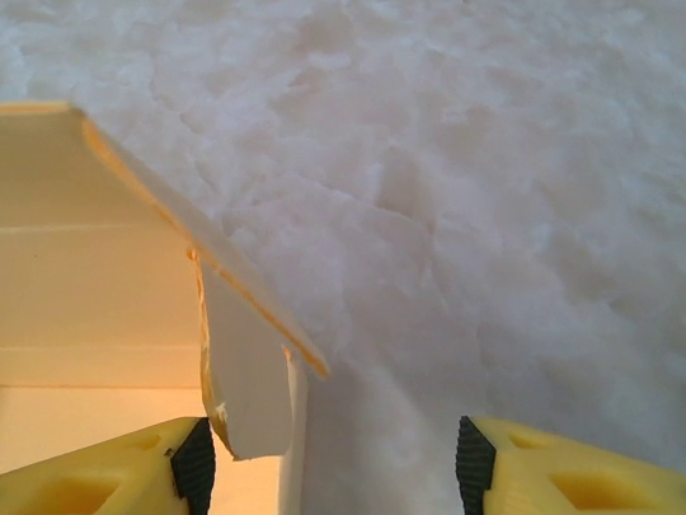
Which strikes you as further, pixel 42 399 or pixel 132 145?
pixel 132 145

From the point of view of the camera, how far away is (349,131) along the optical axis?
0.884 feet

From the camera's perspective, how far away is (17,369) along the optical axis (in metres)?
0.190

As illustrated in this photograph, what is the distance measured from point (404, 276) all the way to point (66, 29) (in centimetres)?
27.3

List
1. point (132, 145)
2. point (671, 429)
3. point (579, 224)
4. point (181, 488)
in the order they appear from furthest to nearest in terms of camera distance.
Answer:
point (132, 145)
point (579, 224)
point (671, 429)
point (181, 488)

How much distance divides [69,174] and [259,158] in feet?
0.583

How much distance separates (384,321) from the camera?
220mm

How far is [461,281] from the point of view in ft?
0.747

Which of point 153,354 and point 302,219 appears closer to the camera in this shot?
point 153,354

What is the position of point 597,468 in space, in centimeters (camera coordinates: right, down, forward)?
(3.6, 3.0, 7.1)

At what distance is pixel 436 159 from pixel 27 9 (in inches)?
11.49

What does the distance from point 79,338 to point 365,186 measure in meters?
0.148

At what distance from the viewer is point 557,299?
8.76 inches

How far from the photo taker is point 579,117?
269 millimetres

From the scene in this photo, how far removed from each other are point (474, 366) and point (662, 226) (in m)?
0.117

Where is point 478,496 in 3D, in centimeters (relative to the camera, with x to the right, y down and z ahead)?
(2.3, 4.0, 8.4)

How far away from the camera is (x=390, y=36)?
0.303 metres

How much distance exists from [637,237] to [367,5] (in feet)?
0.690

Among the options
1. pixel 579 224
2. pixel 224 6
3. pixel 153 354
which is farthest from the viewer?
pixel 224 6

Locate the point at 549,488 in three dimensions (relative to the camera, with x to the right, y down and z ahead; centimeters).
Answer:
(2.7, 3.0, 6.6)

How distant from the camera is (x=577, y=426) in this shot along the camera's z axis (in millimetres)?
198

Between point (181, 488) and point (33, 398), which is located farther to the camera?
point (33, 398)

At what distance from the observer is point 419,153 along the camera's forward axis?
0.262 meters
